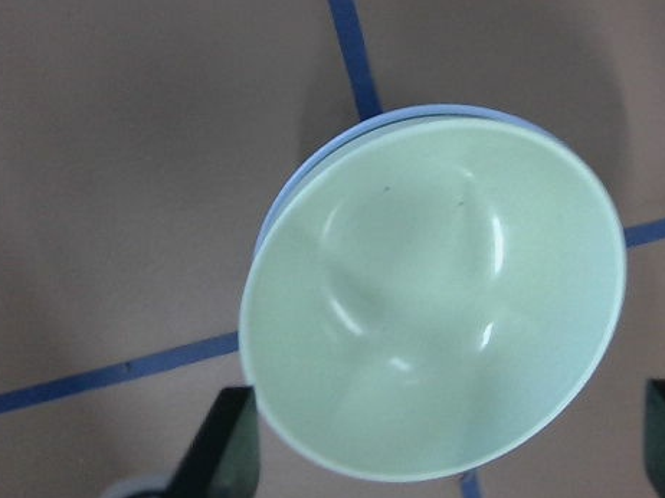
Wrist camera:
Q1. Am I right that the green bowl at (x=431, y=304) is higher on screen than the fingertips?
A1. yes

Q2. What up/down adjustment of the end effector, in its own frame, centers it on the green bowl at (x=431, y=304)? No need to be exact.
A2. down by 0.02 m

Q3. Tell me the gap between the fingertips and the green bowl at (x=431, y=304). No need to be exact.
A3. roughly 0.13 m

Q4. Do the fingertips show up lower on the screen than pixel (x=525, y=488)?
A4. no

